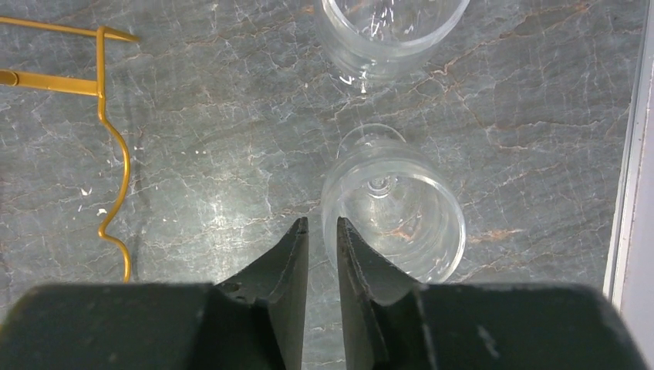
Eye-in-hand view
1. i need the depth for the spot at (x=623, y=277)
32 cm.
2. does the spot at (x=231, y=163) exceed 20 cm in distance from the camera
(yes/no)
Yes.
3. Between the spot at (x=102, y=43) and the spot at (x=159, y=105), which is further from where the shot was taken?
The spot at (x=159, y=105).
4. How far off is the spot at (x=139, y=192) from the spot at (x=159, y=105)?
9 cm.
